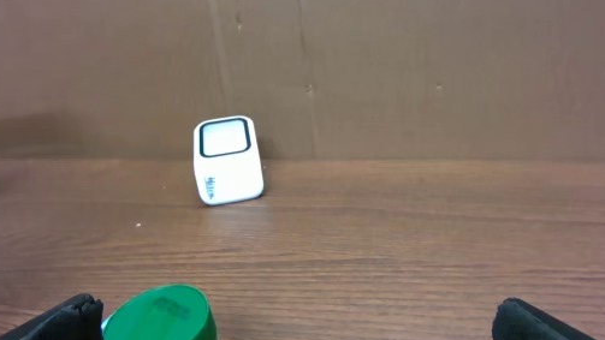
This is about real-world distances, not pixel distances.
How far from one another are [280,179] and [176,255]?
205 mm

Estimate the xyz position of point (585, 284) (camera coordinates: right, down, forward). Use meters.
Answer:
(0.249, 0.100, 0.335)

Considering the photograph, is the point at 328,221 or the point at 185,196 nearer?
the point at 328,221

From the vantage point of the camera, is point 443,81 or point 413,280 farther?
point 443,81

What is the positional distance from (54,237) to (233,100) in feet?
1.075

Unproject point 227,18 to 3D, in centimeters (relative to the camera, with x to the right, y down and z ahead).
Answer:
(-11.4, -23.2, 59.9)

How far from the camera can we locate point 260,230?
475 mm

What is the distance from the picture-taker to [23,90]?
79.3 cm

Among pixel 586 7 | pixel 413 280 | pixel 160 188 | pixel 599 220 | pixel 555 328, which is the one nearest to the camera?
pixel 555 328

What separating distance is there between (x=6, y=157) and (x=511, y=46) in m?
1.038

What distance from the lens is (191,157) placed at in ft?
2.403

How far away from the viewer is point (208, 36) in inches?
24.43

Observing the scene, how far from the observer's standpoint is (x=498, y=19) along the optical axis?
0.501 meters

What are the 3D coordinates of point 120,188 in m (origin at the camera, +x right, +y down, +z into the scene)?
(-0.295, 0.029, 0.635)

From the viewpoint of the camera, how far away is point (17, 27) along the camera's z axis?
2.395 ft

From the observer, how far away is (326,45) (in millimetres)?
575

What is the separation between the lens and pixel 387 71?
0.568 meters

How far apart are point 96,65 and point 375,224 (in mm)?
580

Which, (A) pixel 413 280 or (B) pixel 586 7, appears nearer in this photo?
(A) pixel 413 280

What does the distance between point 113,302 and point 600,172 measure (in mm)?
611

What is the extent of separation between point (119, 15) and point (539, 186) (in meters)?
0.688

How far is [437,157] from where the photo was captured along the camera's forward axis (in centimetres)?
60.3

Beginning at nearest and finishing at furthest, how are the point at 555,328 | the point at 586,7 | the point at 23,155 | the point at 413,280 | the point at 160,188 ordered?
the point at 555,328 → the point at 413,280 → the point at 586,7 → the point at 160,188 → the point at 23,155
